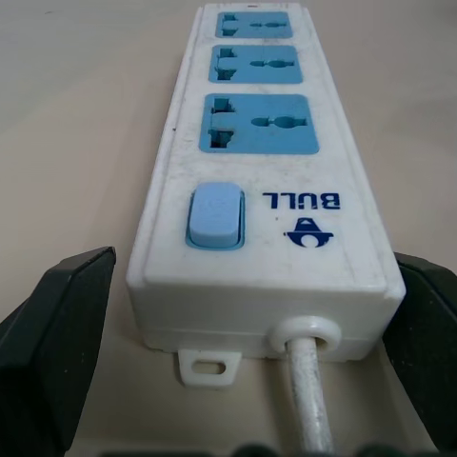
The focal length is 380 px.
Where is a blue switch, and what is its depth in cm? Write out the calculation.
Position in the image: (214, 215)
Edge pixels: (188, 216), (244, 216)
Size in the image = 244 - 188 = 56 px
Real size ≈ 1.2 cm
Depth = focal length · real size / size in the image = 380 · 1.2 / 56 = 8.1 cm
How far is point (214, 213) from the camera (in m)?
0.081
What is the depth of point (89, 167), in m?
0.148
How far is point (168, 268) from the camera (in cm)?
7.6
